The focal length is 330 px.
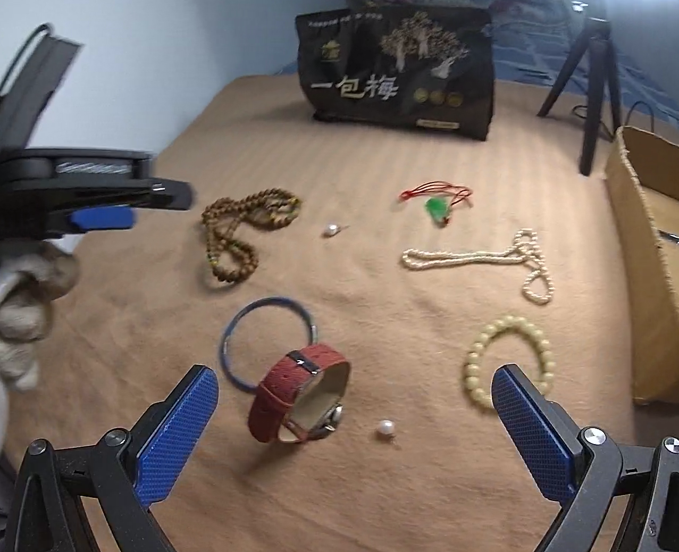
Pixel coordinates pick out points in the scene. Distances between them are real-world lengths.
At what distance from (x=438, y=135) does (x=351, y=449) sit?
0.32m

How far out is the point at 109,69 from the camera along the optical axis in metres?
0.32

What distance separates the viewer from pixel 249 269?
25.5cm

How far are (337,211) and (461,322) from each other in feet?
0.47

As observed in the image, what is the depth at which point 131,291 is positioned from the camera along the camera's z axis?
0.28m

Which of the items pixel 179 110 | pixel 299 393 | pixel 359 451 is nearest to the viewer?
pixel 299 393

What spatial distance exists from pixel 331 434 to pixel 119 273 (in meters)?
0.28

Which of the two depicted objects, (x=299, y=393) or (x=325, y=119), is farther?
(x=325, y=119)

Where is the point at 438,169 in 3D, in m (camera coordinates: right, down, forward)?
(0.095, -0.103, 0.294)

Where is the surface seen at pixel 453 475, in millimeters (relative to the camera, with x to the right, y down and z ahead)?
(60, 108, 144)

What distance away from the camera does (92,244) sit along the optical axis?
342 millimetres

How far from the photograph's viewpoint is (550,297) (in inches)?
7.46

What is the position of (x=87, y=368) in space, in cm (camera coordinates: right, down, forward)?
(-23.8, 8.7, 23.2)

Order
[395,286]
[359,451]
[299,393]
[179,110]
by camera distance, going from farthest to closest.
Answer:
[179,110] > [395,286] > [359,451] > [299,393]

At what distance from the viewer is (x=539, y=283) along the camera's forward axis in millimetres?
200

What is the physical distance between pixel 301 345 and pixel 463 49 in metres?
0.32

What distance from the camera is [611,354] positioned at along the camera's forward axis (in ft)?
0.51

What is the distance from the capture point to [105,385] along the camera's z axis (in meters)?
0.22

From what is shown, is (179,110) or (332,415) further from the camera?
(179,110)

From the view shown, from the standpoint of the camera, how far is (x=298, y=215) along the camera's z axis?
289mm

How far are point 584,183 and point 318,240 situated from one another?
0.27 m

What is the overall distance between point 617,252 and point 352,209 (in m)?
0.24

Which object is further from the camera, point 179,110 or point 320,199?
point 179,110
